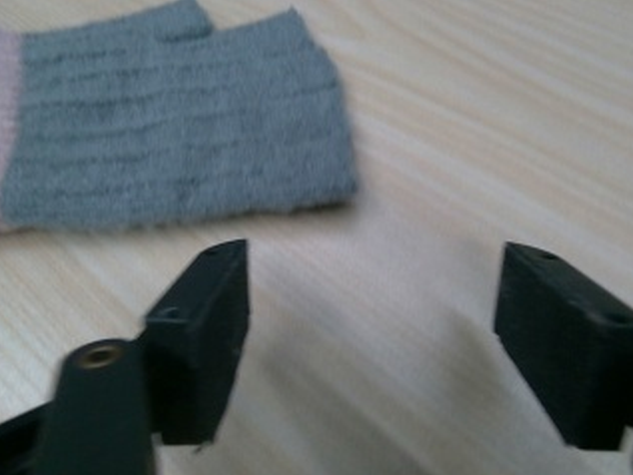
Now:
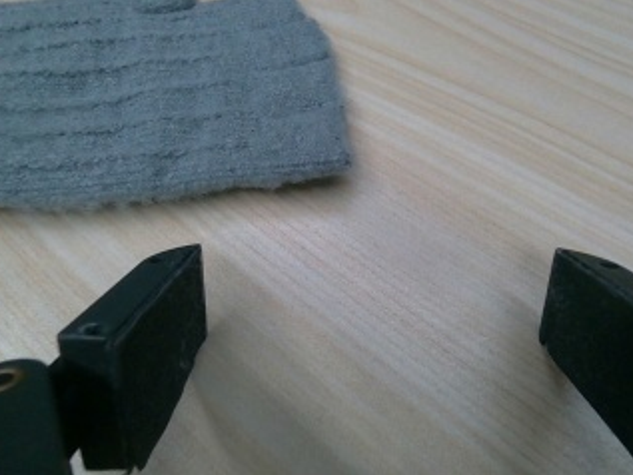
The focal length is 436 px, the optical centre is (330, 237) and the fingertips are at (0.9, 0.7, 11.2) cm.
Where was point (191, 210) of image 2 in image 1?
[211, 231]
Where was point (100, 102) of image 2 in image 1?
[127, 131]
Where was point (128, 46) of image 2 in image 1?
[152, 76]
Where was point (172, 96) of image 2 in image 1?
[193, 124]
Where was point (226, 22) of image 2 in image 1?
[241, 51]
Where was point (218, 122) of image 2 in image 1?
[235, 149]
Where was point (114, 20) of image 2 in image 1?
[138, 51]
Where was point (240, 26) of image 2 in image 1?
[254, 55]
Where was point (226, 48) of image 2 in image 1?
[241, 77]
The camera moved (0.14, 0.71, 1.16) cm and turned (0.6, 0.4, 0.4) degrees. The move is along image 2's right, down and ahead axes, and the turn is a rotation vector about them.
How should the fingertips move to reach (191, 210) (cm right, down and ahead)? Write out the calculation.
Match in image 1: (211, 231)
Lens distortion: small
Without the rotation = (211, 231) rotated by (-0.6, -0.4, -0.4) degrees = (208, 236)
Disparity in y = 236 - 210 = 26 px
Pixels from centre = 236 - 237 = -1 px
Depth = (focal length * move down - pixels from centre * move ahead) / disparity = (436 * 0.71 - (-1) * 1.16) / 26 = (309.56 - (-1.16)) / 26 = 310.72 / 26 = 12.0 cm
Right of the camera = (x - centre x) * depth / focal length = (191 - 330) * 12.0 / 436 = -3.8 cm
Down from the camera = (y - centre y) * depth / focal length = (210 - 237) * 12.0 / 436 = -0.7 cm
From the fingertips = (right, down, depth) - fingertips = (-3.8, -0.7, 12.0) - (0.9, 0.7, 11.2) = (-4.7, -1.4, 0.8) cm
If I closed now, would that point be between the fingertips? maybe
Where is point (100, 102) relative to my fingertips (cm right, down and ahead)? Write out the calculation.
Match in image 1: (127, 131)
Lens distortion: small
Without the rotation = (127, 131) rotated by (-0.6, -0.4, -0.4) degrees = (123, 137)
Disparity in y = 137 - 102 = 35 px
Pixels from centre = 137 - 237 = -100 px
Depth = (focal length * move down - pixels from centre * move ahead) / disparity = (436 * 0.71 - (-100) * 1.16) / 35 = (309.56 - (-116)) / 35 = 425.56 / 35 = 12.2 cm
Right of the camera = (x - centre x) * depth / focal length = (100 - 330) * 12.2 / 436 = -6.4 cm
Down from the camera = (y - centre y) * depth / focal length = (102 - 237) * 12.2 / 436 = -3.8 cm
From the fingertips = (right, down, depth) - fingertips = (-6.4, -3.8, 12.2) - (0.9, 0.7, 11.2) = (-7.3, -4.5, 1.0) cm
If I closed now, would that point be between the fingertips? no
